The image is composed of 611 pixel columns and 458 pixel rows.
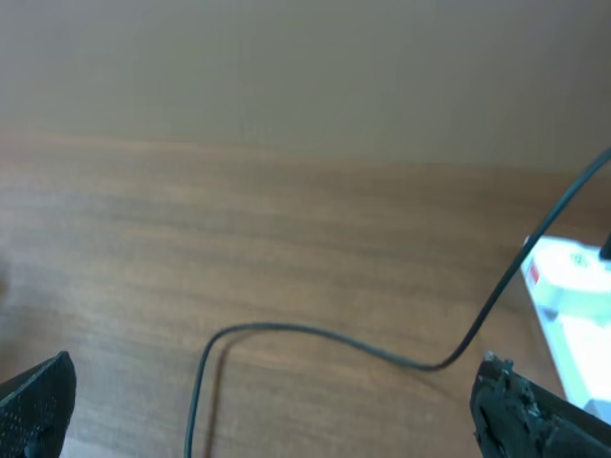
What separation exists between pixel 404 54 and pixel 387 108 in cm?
7.0

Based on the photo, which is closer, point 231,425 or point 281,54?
point 231,425

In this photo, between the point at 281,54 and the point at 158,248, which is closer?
the point at 158,248

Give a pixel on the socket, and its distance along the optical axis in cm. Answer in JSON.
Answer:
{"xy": [597, 318], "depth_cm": 29.8}

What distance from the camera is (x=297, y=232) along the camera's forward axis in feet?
1.413

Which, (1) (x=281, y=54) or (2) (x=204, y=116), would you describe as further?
(2) (x=204, y=116)

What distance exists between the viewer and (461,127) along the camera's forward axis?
0.556 m

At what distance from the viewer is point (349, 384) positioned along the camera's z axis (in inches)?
10.89

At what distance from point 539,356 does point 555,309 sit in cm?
3.5

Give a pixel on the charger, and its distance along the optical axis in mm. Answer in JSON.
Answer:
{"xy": [317, 333], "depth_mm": 313}

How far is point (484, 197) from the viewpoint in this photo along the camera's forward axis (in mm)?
504

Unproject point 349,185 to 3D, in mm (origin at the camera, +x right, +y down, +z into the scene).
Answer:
(54, -55, 522)

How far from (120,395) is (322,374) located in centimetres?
13.5

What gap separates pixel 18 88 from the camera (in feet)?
2.081

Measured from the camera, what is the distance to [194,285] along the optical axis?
35.4cm

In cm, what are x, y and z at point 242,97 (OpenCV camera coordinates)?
(-9.0, -18.7, 58.1)

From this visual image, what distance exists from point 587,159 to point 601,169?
0.022 meters

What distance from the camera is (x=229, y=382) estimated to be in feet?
0.899

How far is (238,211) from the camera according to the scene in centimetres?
46.1
